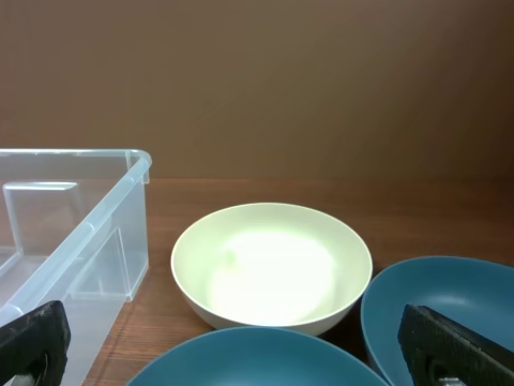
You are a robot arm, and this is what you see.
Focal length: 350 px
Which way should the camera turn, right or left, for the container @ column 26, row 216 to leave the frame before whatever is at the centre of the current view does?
right
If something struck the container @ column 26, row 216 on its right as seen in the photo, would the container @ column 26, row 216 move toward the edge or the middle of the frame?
the edge
